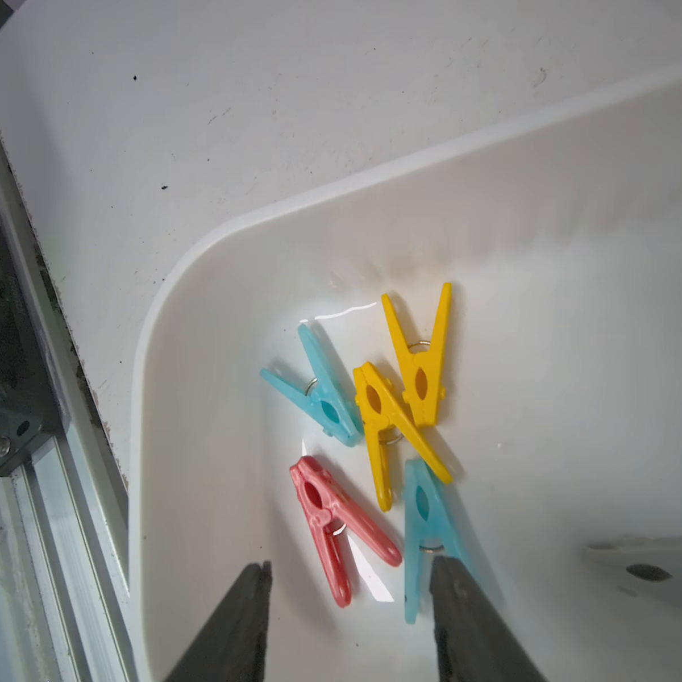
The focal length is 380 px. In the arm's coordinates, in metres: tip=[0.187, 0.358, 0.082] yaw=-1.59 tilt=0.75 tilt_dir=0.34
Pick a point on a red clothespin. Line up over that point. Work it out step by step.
Red clothespin: pixel (320, 514)
Spot straight below the gripper: (378, 524)
Error right in the image ≈ -0.024 m
Error up in the image ≈ 0.003 m
Image right, in the arm's axes = (cos(yaw), sin(yaw)) = (cos(-1.59), sin(-1.59)) = (-0.019, -1.000)
Image up, in the arm's axes = (-sin(yaw), cos(yaw)) = (1.000, -0.019)
Move = error right × image right + error up × image up = -0.024 × (-0.019, -1.000) + 0.003 × (1.000, -0.019) = (0.003, 0.024) m
Target = tip + move = (0.187, 0.358) + (0.003, 0.024) = (0.190, 0.382) m
Length of the move = √(0.003² + 0.024²) = 0.024 m
Already lined up (within 0.02 m)? 0.024 ≥ 0.02, so no
